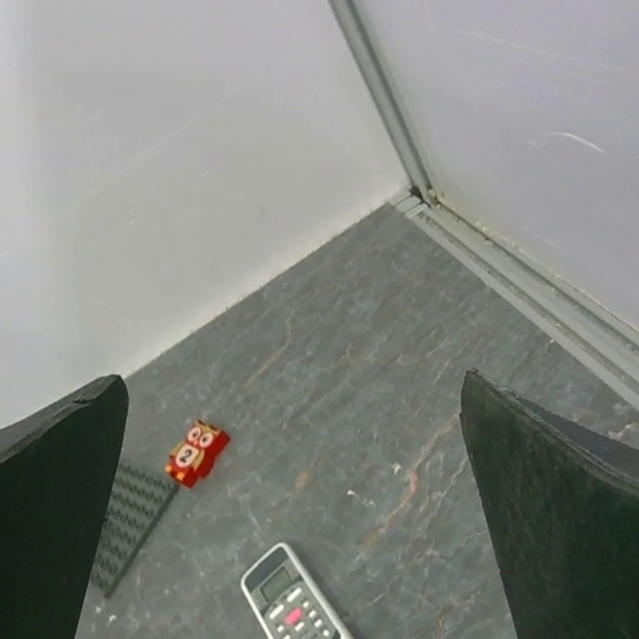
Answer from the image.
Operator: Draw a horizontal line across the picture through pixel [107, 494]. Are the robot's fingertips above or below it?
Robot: Above
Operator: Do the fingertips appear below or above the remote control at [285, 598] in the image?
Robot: Above
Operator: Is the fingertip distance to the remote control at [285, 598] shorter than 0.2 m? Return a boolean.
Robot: False
